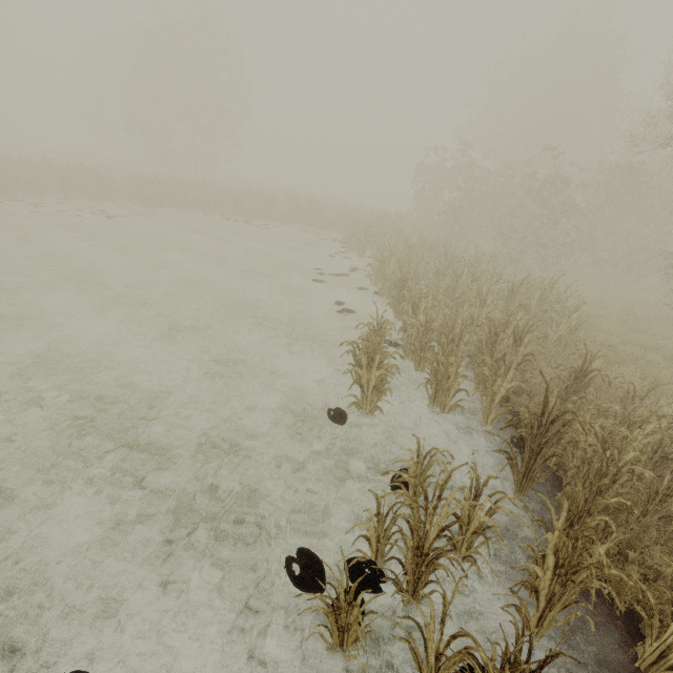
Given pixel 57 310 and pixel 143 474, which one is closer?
pixel 143 474

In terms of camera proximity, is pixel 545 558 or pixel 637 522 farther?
pixel 637 522

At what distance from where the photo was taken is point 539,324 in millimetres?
10406

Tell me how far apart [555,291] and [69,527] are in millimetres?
11950

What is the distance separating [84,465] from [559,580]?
624cm

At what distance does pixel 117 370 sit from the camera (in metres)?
7.18

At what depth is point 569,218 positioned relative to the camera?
1594cm

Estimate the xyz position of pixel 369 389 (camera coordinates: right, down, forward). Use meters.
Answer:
(0.60, 0.97, 6.14)

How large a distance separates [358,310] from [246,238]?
993 cm

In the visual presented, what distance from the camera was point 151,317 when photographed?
9422 mm

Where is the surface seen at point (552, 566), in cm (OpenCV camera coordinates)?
(199, 211, 309)

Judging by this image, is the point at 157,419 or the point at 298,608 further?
the point at 157,419

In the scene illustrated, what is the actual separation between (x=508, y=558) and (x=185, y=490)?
451 cm

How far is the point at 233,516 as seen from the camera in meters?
4.70

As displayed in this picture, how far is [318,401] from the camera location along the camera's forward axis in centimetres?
713

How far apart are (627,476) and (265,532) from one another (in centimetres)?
466

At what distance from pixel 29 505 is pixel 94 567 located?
4.65ft

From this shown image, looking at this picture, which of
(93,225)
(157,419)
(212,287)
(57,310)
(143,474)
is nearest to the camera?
(143,474)

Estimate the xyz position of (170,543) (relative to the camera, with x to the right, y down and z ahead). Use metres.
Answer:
(-2.11, 2.63, 4.28)

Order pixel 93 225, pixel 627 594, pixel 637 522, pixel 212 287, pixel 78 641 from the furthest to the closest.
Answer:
1. pixel 93 225
2. pixel 212 287
3. pixel 637 522
4. pixel 627 594
5. pixel 78 641

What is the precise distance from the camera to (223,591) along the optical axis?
3879mm

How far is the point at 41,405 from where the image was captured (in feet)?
19.8
